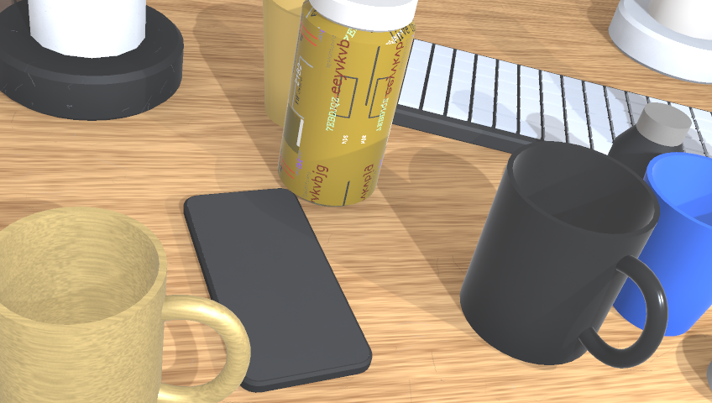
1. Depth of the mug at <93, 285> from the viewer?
~35.0 cm.
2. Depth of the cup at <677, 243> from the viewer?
~42.8 cm.
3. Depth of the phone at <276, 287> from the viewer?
~43.5 cm.
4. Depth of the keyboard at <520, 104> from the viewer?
~63.2 cm.
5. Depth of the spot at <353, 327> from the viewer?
~42.2 cm.
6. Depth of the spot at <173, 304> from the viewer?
~31.0 cm.
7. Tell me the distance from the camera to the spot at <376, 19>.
~42.9 cm.
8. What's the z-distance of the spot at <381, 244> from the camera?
~49.2 cm.
